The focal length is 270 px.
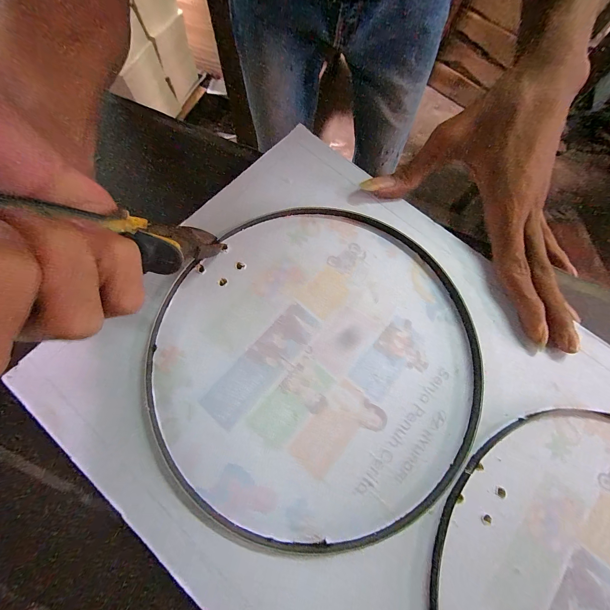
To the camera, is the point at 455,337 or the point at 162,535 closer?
the point at 162,535

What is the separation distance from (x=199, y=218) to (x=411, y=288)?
15.7cm

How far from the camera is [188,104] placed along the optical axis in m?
1.14

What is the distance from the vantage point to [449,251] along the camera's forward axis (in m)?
0.20

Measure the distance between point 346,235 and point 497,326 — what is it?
0.12 meters

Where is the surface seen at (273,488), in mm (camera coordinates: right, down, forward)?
(-17, 100, 146)

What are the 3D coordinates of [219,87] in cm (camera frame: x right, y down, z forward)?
(-37.7, -96.0, 117.6)

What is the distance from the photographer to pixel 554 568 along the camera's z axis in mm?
140

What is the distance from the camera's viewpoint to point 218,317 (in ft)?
0.56

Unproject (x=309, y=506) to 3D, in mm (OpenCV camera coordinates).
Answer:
(2, 110, 145)

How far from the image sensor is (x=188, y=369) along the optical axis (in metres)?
0.16

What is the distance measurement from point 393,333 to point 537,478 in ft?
0.37

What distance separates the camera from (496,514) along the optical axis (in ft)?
0.48

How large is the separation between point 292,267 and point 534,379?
0.17 meters

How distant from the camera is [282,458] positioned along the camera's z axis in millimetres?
150

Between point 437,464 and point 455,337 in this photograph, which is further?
point 455,337

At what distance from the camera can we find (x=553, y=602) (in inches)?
5.38

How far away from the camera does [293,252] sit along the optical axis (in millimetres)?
187

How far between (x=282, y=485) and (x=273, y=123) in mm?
555

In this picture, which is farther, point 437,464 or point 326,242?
point 326,242

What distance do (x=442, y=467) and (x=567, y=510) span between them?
2.81 inches
